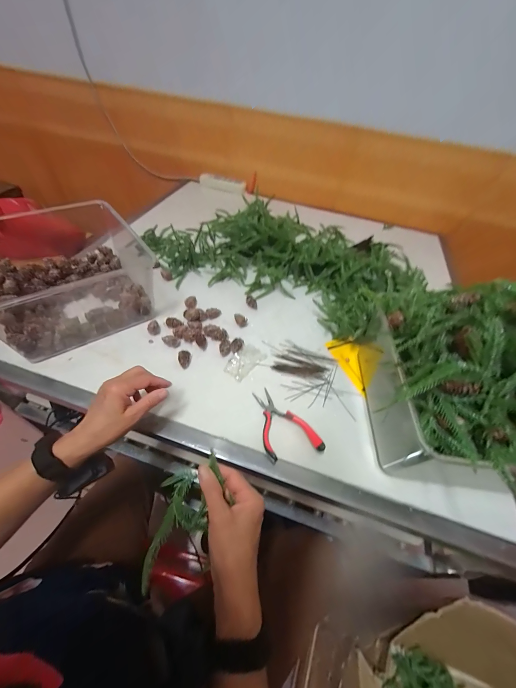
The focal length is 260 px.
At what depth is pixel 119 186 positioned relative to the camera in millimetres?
1417

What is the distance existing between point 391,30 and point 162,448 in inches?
46.82

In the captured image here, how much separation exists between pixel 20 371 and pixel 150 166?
1214mm

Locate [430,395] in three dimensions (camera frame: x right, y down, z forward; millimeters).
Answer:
(206, 66, 322)

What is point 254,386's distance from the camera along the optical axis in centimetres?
49.4

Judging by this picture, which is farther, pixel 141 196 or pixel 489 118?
pixel 141 196

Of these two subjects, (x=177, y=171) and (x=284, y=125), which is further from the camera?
(x=177, y=171)

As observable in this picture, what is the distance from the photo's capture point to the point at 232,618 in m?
0.21

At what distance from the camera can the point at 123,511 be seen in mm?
488

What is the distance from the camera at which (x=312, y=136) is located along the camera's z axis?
975mm

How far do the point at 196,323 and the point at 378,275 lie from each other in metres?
0.47

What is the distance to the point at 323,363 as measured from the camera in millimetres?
558

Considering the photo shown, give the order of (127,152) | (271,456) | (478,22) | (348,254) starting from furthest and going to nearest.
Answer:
1. (127,152)
2. (478,22)
3. (348,254)
4. (271,456)

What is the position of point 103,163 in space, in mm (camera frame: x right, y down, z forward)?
(-746, -852, 1291)

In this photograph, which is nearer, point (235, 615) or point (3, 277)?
point (235, 615)

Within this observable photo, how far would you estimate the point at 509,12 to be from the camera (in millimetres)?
798

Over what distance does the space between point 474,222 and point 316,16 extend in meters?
0.82

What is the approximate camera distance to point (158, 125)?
1054 mm

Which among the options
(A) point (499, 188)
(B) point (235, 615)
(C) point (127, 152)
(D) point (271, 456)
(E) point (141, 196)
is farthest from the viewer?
(E) point (141, 196)

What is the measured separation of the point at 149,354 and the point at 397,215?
43.97 inches

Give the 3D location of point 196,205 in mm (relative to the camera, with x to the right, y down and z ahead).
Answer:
(-263, -563, 1127)

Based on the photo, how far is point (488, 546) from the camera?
1.176 ft

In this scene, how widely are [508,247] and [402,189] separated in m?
0.42
